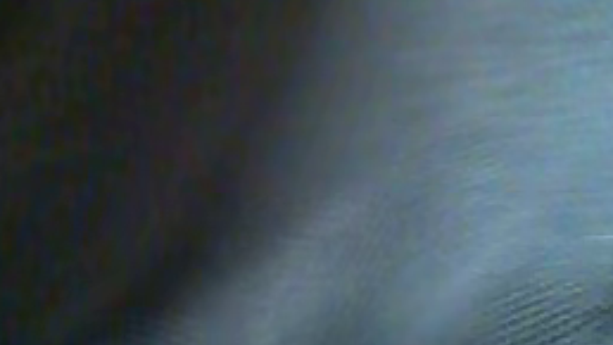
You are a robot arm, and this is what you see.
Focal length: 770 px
Of the spot at <431, 239> and the spot at <39, 132>, the shallower in depth is the spot at <39, 132>.
The image puts the spot at <326, 186> at a depth of 0.108 m.
The spot at <440, 170> appears at a camera distance of 0.115 m.
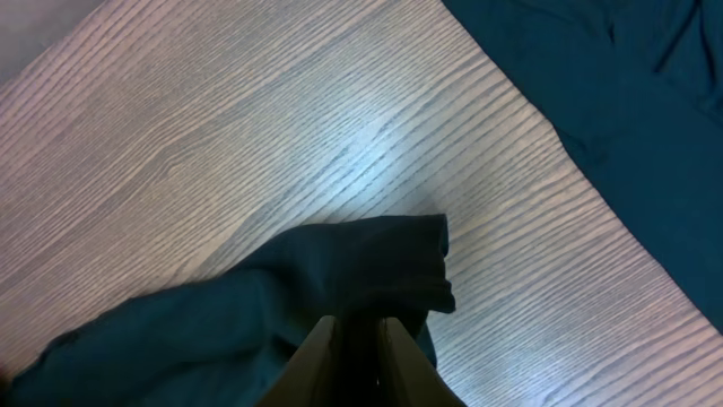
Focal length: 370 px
The image puts the spot at <652, 373> at a depth of 0.314 m.
The spot at <97, 222> appears at a camera distance of 0.366 m.
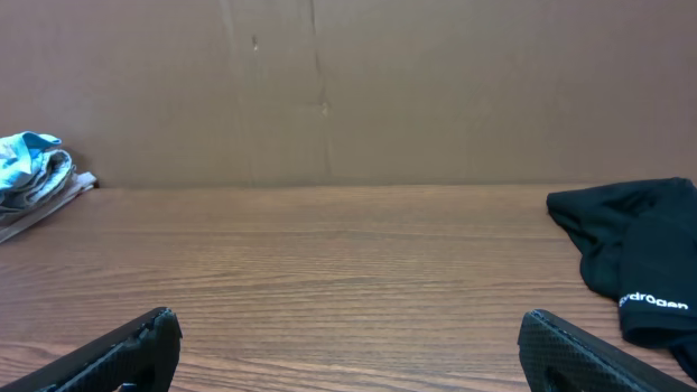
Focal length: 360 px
The image puts the spot at <28, 65> at a depth of 0.665 m.
The spot at <200, 87> appears at a camera distance of 0.627 m.
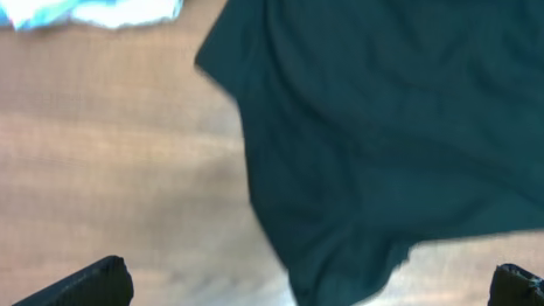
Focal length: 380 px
The image puts the spot at <0, 293> at a depth of 0.466 m.
The spot at <462, 14> appears at a camera distance of 0.450 m.
